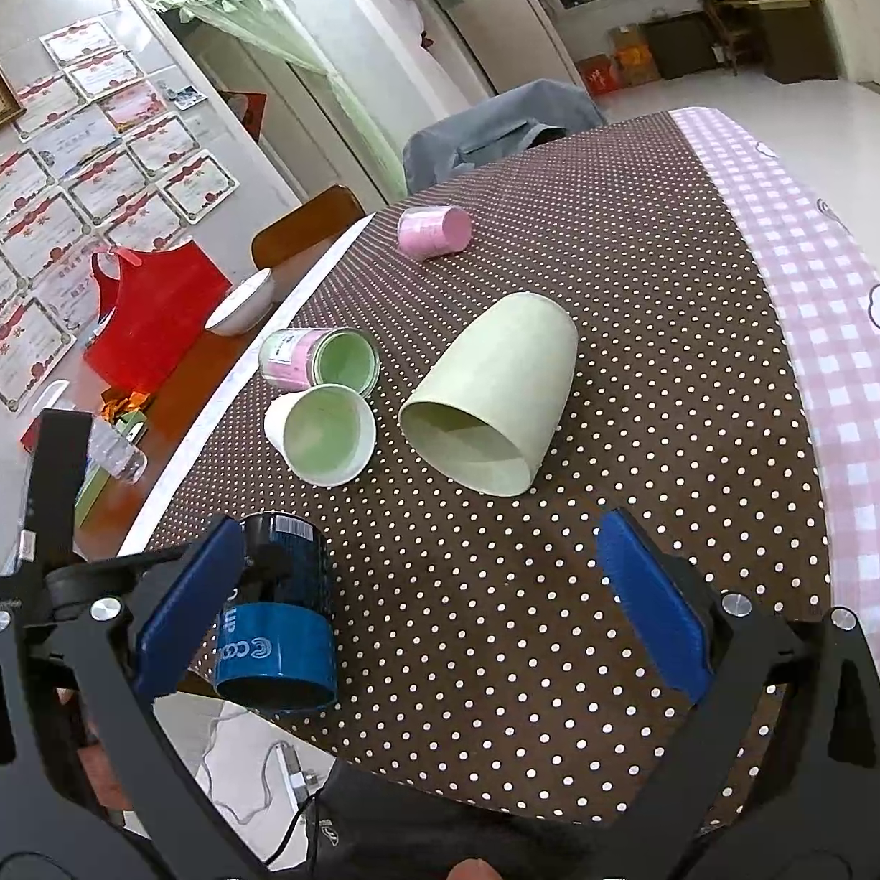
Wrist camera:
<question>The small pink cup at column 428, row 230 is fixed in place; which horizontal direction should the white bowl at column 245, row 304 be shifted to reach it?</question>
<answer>Right.</answer>
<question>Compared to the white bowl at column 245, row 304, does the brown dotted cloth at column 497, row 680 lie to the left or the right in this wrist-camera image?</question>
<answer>Right.</answer>
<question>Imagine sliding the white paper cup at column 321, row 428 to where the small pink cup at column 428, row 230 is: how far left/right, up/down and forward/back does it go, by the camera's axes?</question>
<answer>Right 0.081 m / up 0.211 m / forward 0.168 m.</answer>
